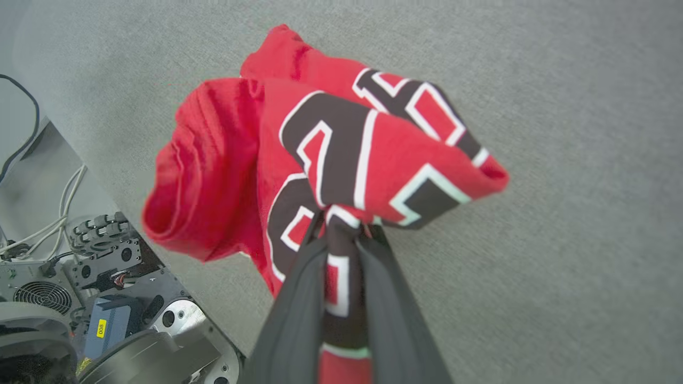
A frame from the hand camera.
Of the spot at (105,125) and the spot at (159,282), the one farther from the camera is the spot at (159,282).
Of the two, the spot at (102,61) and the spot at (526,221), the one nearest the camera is the spot at (526,221).
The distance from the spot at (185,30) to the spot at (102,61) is 0.119 m.
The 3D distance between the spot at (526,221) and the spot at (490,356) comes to 0.091 m.
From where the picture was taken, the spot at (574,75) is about 0.184 m away.
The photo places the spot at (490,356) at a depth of 0.164 m.
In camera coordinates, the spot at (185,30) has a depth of 0.268 m.
